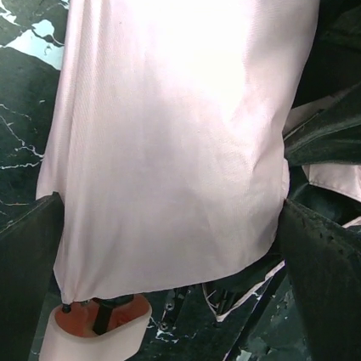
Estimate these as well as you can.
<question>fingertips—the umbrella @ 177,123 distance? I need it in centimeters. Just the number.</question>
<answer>4.0</answer>
